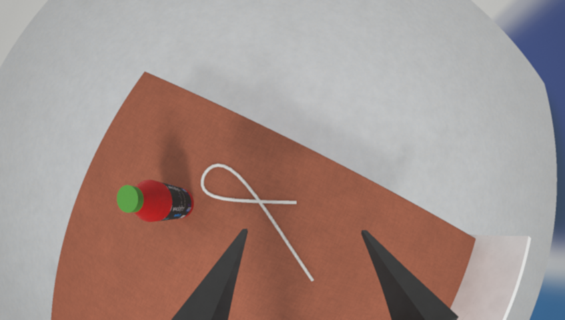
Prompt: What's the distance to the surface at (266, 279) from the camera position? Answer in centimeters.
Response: 35.8 cm.

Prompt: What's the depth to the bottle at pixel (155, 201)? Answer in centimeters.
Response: The camera is 23.7 cm from the bottle at pixel (155, 201).

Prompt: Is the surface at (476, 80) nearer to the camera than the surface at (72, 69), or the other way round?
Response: The surface at (72, 69).

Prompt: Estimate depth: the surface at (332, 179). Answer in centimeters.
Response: I'd estimate 40.7 cm.

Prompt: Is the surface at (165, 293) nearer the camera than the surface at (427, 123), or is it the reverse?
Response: The surface at (165, 293), I think.

